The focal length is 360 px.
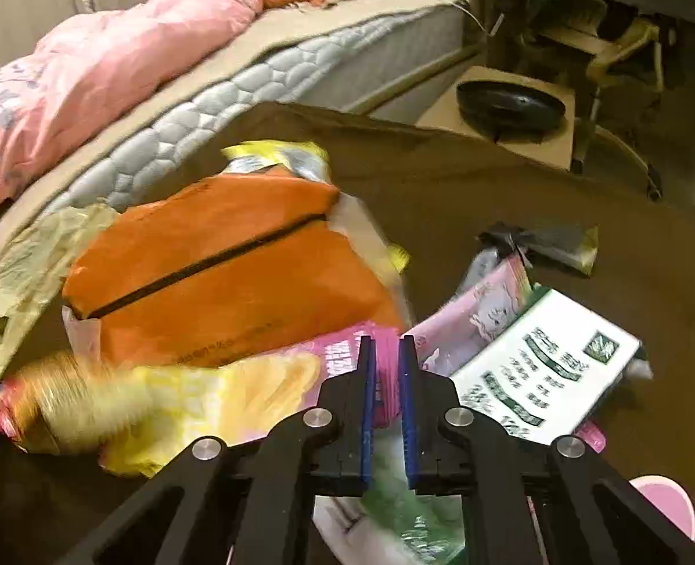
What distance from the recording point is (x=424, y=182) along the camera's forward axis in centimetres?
23.4

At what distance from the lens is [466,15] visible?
2.730 ft

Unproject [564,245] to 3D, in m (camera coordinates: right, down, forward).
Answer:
(0.130, -0.021, 0.187)

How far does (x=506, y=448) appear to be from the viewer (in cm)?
6.4

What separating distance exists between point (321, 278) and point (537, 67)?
144.8cm

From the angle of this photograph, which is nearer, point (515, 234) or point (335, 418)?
point (335, 418)

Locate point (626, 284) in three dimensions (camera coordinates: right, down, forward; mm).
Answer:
(173, 5, 174)

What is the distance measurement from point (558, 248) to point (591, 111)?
1.107m

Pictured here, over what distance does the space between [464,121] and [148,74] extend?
61.5 centimetres

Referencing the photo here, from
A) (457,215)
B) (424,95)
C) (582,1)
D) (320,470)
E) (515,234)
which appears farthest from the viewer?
(424,95)

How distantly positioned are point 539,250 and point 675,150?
1.501 m

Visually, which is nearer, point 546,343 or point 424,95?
point 546,343

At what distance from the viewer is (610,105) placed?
819 mm

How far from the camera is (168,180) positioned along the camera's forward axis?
277mm

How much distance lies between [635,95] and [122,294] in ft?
3.852

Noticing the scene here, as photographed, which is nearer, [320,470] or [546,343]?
[320,470]

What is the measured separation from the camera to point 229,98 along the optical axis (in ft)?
1.524

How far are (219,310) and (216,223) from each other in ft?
0.124

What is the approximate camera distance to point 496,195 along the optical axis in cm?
21.8

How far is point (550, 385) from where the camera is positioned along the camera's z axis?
121mm

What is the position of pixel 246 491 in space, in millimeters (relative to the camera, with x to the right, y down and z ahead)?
(-23, 46, 67)

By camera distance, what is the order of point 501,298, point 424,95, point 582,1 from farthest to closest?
point 424,95
point 582,1
point 501,298

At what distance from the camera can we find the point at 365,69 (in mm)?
637
